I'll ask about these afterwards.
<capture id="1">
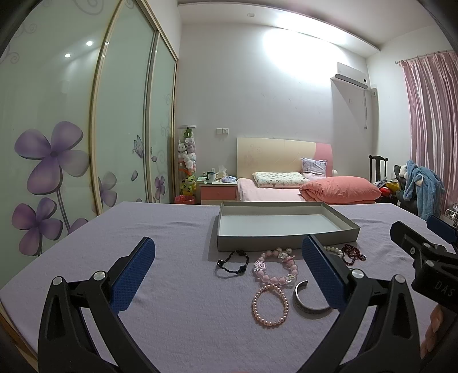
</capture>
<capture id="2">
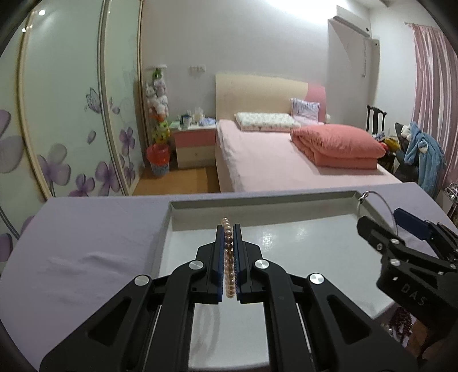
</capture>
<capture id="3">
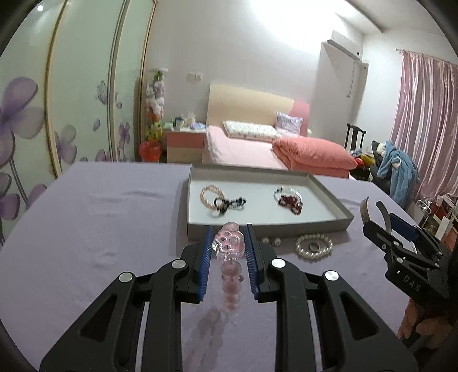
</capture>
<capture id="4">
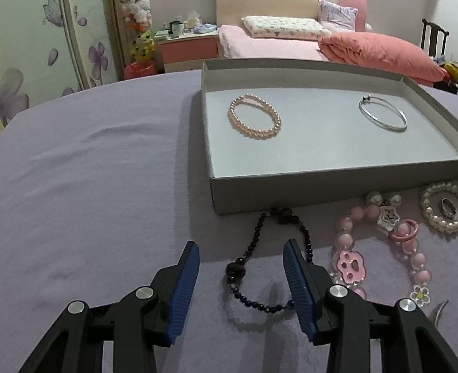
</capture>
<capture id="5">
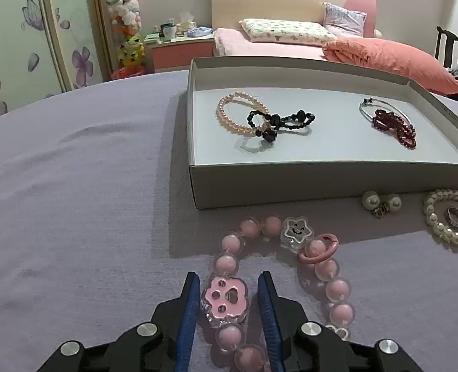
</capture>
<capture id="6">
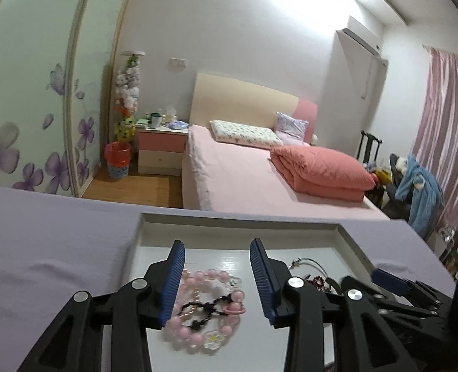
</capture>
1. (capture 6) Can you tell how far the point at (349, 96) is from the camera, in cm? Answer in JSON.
{"value_cm": 225.9}
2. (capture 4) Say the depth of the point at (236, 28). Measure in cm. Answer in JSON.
{"value_cm": 165.3}
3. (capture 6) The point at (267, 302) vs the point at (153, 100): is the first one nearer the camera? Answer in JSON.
{"value": true}
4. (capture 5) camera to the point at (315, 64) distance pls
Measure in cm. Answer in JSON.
{"value_cm": 29.2}
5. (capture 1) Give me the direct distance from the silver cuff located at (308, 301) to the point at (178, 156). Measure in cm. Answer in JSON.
{"value_cm": 221.2}
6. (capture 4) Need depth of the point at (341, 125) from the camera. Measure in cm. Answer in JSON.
{"value_cm": 22.4}
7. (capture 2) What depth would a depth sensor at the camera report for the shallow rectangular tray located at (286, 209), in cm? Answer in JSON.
{"value_cm": 25.6}
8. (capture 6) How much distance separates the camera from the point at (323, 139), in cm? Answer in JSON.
{"value_cm": 248.4}
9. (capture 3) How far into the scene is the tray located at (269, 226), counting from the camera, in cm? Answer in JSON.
{"value_cm": 24.9}
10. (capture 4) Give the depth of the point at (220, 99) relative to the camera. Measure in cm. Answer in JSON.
{"value_cm": 25.6}
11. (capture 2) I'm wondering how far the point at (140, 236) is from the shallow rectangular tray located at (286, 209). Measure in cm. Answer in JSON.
{"value_cm": 21.7}
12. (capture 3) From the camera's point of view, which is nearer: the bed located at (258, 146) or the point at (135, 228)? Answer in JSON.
{"value": "point at (135, 228)"}
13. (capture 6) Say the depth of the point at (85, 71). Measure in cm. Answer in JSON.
{"value_cm": 102.4}
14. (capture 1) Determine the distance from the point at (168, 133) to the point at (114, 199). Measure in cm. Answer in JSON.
{"value_cm": 133.8}
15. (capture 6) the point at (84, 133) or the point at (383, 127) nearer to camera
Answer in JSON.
{"value": "point at (84, 133)"}
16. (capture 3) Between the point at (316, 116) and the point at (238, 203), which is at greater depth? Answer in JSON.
{"value": "point at (316, 116)"}
